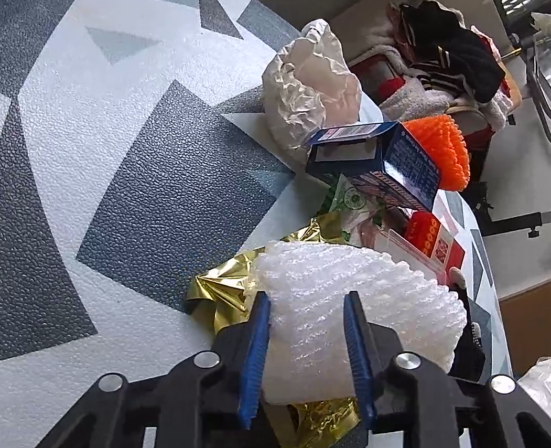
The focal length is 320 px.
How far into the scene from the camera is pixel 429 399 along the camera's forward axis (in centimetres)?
5.9

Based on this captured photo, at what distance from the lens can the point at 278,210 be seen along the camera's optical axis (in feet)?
0.749

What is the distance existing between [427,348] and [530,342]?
1097 millimetres

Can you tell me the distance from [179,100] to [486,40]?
3.867ft

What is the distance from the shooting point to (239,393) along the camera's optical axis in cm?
7.2

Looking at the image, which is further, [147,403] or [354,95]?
[354,95]

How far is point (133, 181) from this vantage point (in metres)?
0.163

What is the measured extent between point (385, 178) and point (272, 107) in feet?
0.331

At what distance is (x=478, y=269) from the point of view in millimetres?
497

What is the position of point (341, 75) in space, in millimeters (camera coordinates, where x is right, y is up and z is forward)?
(58, 135, 268)

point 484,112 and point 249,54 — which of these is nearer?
point 249,54

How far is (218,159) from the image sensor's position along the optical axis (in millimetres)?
210

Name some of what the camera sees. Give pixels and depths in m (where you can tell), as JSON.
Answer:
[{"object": "white foam fruit net", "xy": [405, 307]}, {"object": "crumpled plastic bag", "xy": [307, 89], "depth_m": 0.255}, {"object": "patterned table", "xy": [45, 129], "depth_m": 0.135}]

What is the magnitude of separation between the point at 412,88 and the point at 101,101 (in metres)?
0.939

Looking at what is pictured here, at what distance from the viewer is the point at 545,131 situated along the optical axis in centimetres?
112.9

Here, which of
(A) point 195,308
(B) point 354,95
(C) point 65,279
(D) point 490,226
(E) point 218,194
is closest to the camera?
(C) point 65,279

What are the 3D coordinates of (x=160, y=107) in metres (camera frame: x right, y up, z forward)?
(-0.077, 0.075, 0.194)

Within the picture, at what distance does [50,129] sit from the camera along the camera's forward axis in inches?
5.40
